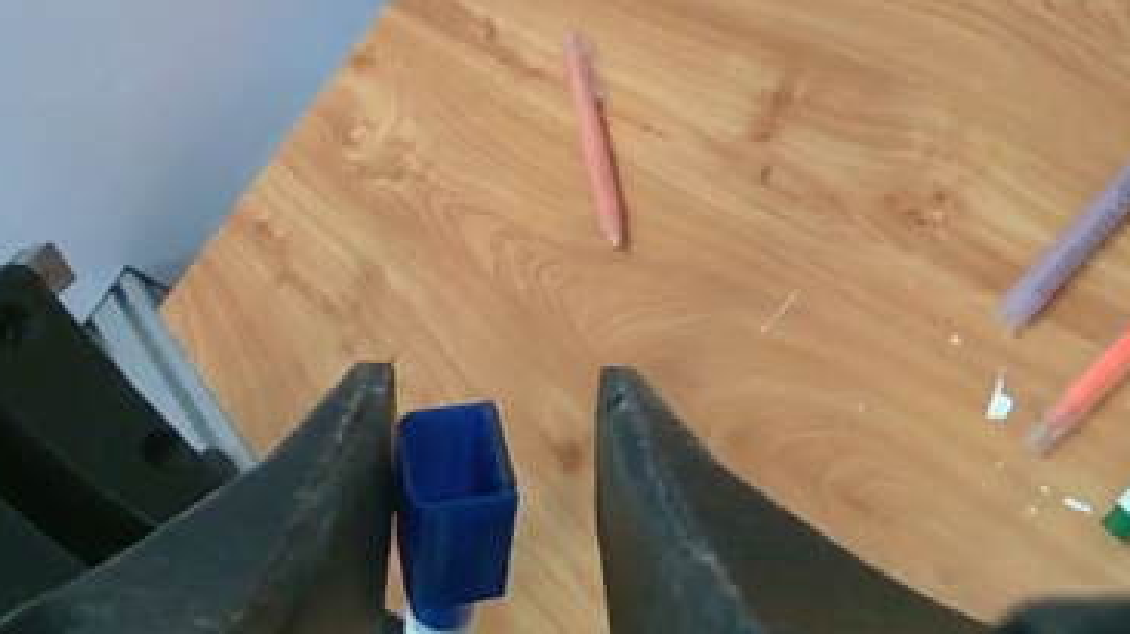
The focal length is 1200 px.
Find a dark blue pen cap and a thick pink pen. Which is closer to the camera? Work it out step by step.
Dark blue pen cap: at (457, 515), depth ≈ 12.9 cm
Thick pink pen: at (580, 53), depth ≈ 60.7 cm
Comparison: 12.9 < 60.7
Closer: dark blue pen cap
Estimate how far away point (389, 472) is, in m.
0.129
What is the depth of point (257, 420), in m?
0.639
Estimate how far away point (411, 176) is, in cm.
65.4
